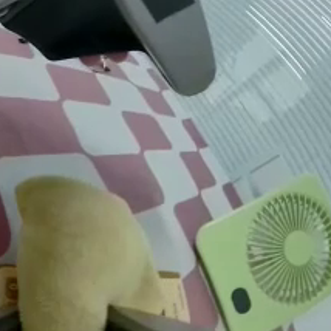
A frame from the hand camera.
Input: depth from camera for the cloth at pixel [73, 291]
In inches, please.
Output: About 3.3 inches.
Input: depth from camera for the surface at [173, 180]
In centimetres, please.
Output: About 29.5 centimetres.
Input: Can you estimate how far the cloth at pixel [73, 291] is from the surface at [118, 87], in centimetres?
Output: About 29.9 centimetres.
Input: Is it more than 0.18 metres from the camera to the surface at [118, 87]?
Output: Yep.
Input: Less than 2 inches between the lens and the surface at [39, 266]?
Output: Nope.
